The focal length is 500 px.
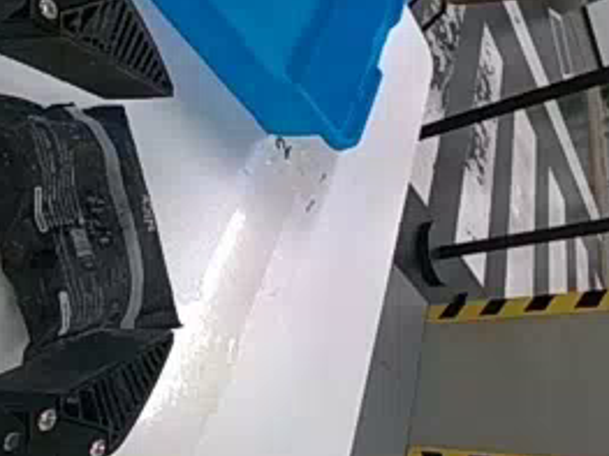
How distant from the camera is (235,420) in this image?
1.156ft

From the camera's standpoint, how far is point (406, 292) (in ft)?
6.934

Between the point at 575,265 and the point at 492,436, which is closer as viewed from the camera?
the point at 492,436

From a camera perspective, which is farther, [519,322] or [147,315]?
[519,322]

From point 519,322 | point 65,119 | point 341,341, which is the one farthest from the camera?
point 519,322

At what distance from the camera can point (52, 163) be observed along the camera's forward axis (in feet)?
0.822

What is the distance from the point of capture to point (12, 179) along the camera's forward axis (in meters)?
0.243

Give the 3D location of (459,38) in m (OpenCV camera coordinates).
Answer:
(1.030, -1.262, 3.217)

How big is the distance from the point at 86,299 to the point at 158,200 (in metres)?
0.093

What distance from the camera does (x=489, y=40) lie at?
3.728 meters

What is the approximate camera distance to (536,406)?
1.694 metres

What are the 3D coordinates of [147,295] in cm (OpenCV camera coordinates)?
(-8.3, 3.6, 27.8)

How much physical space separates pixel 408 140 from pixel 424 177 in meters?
1.942

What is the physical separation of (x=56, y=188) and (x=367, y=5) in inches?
14.64

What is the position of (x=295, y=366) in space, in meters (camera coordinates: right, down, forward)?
(-0.006, 0.110, 0.406)

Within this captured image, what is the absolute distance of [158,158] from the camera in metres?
0.331

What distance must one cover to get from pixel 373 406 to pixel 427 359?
15.36 inches

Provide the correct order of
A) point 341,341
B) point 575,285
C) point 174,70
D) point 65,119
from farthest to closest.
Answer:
point 575,285, point 341,341, point 174,70, point 65,119

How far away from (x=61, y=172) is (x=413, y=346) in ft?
6.494

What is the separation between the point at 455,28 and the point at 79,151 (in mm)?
3395

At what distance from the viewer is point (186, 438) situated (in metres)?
0.322

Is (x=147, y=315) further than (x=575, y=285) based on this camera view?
No

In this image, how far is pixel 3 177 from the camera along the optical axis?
243 mm
